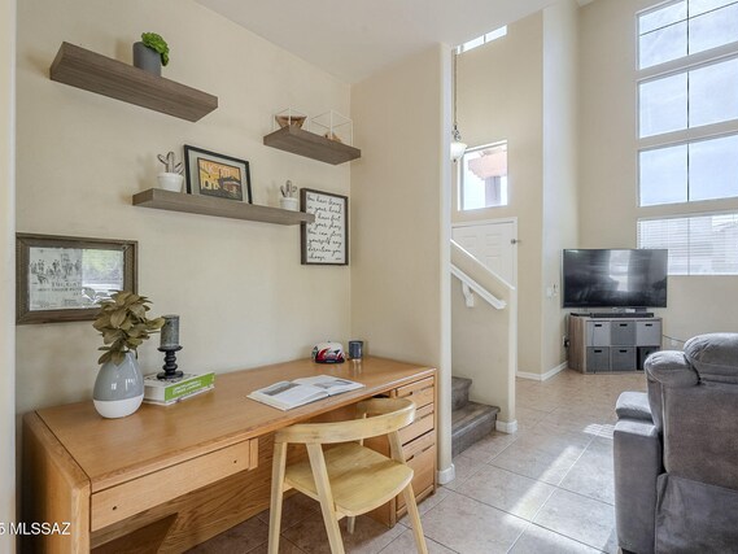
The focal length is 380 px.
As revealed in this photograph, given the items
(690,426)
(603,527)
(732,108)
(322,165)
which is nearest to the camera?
(690,426)

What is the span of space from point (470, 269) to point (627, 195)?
12.7 feet

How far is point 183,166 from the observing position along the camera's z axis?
71.0 inches

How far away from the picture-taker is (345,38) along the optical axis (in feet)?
6.96

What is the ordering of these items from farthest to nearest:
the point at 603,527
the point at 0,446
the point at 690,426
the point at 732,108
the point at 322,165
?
the point at 732,108
the point at 322,165
the point at 603,527
the point at 690,426
the point at 0,446

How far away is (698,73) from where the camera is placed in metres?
5.23

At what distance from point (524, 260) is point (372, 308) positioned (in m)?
3.21

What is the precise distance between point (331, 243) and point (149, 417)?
1.46 metres

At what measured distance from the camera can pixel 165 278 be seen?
1.77 meters

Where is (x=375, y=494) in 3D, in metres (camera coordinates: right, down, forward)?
(0.02, 0.78, 1.38)

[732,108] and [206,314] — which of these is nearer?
[206,314]

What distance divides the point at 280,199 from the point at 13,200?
1.17m

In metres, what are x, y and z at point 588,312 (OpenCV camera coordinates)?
(3.23, 0.52, 5.62)

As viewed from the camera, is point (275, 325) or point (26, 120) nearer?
point (26, 120)

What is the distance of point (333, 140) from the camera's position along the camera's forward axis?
2.27m

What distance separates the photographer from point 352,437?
1266mm

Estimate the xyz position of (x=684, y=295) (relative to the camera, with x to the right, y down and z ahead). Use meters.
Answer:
(4.37, 0.25, 5.27)

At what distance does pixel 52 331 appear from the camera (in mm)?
1483

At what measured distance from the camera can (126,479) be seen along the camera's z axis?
98cm

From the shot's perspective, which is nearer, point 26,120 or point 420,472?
point 26,120

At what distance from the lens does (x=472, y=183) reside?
566cm

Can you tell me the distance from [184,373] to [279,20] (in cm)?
181

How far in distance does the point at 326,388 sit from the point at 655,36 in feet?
23.1
